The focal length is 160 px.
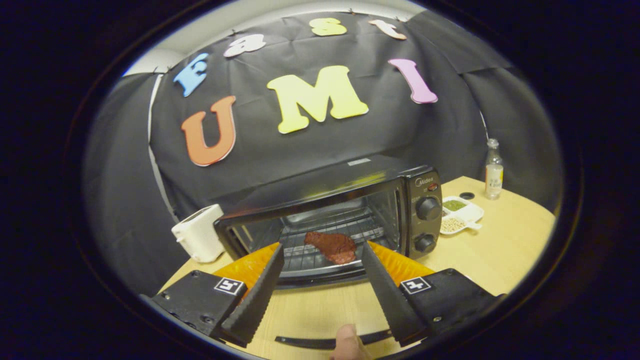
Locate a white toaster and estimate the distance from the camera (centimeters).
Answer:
(197, 235), 34.4 centimeters

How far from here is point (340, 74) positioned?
52.5 centimetres

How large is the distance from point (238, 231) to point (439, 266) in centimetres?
35.1

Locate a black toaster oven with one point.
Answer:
[350,180]

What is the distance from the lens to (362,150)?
0.572 m

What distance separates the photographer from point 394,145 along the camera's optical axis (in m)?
0.571

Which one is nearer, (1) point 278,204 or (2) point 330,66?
(1) point 278,204

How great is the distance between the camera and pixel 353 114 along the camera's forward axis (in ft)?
1.811

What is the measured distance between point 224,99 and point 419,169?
767 millimetres

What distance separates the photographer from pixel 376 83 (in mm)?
527

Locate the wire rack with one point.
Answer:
(300, 255)

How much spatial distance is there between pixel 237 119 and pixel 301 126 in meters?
0.275

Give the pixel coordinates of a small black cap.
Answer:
[466,195]

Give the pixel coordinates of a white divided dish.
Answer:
(462,216)

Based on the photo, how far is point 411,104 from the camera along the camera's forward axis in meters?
0.534

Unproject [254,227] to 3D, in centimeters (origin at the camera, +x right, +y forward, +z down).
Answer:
(-12.6, 25.8, 9.2)

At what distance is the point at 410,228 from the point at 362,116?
1.670 ft

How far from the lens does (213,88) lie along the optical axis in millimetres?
486

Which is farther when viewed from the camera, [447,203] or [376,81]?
[376,81]

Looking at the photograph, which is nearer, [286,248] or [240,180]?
[286,248]

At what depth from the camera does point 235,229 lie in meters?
0.204

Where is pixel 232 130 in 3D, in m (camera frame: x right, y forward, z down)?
(-0.370, 0.540, -0.242)

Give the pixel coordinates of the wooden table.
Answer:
[500, 250]
